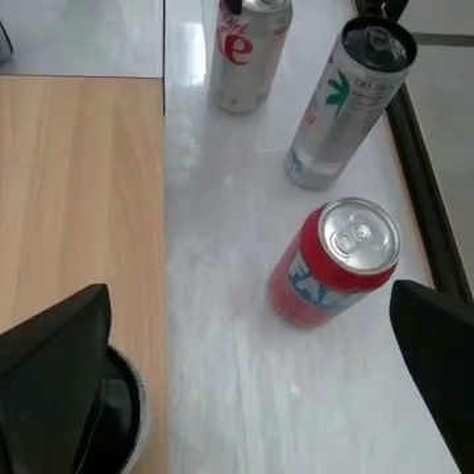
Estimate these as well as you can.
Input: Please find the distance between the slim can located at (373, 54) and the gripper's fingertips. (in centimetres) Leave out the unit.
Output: 25.6
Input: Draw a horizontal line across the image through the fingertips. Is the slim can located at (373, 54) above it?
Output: yes
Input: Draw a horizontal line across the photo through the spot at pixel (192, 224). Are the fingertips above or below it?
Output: below
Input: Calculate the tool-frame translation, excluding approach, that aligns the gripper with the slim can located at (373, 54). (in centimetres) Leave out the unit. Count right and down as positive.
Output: [10.1, -7.0]
